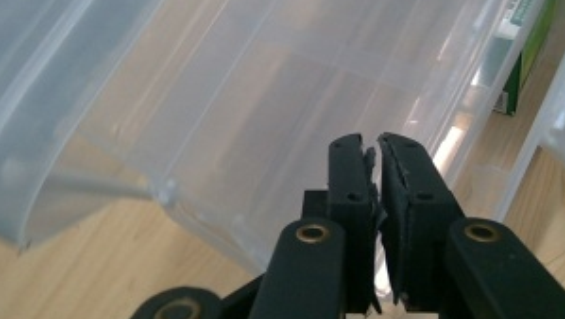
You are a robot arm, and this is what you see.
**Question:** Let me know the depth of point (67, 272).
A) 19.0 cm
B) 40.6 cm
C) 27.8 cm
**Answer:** B

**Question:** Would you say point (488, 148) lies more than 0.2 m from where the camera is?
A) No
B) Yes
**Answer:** B

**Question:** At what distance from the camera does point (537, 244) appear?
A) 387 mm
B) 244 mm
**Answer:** B

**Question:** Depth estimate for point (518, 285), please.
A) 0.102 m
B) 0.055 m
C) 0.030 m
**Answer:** B

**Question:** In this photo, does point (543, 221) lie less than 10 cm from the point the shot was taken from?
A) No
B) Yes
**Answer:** A

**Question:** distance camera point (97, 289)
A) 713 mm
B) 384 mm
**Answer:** B

